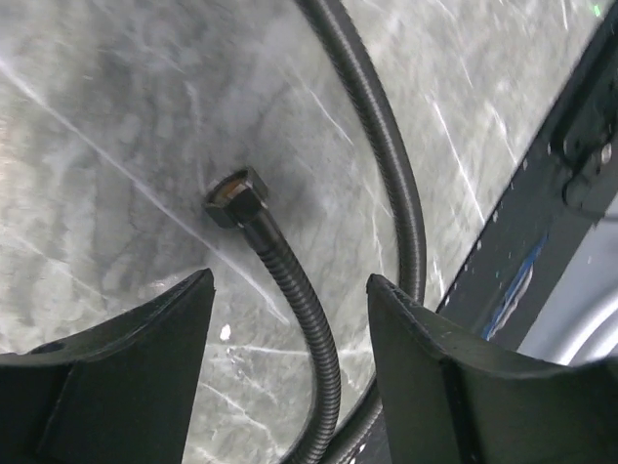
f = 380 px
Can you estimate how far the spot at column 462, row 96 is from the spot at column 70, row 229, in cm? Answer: Approximately 18.9 centimetres
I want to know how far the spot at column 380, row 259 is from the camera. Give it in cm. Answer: Approximately 21.0 centimetres
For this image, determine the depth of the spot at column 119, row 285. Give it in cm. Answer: Approximately 14.9 centimetres
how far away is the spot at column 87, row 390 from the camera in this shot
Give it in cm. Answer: Approximately 6.1 centimetres
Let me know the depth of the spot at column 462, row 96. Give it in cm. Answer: Approximately 19.8 centimetres
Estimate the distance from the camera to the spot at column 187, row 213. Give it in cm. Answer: Approximately 15.2 centimetres
